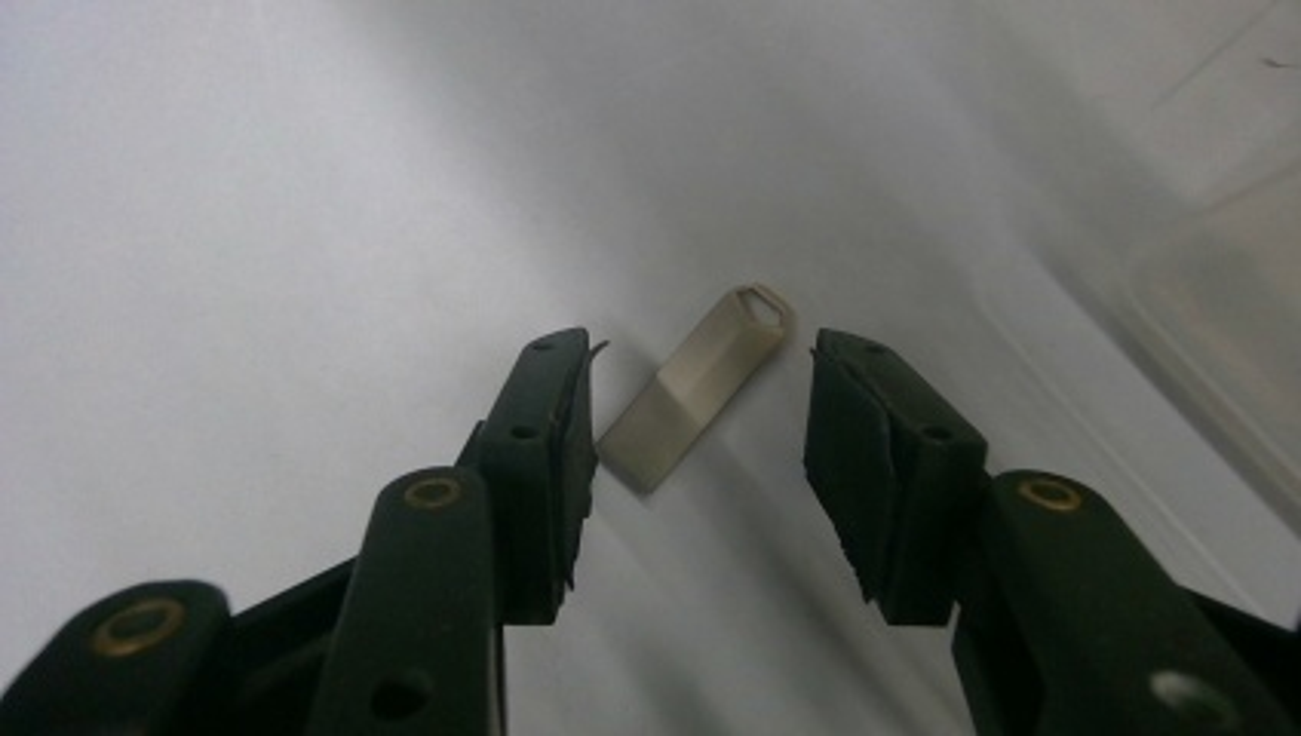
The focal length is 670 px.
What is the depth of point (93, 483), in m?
0.118
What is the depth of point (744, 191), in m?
0.120
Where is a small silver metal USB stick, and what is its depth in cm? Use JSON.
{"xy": [698, 384], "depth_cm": 11.3}
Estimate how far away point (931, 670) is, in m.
0.106
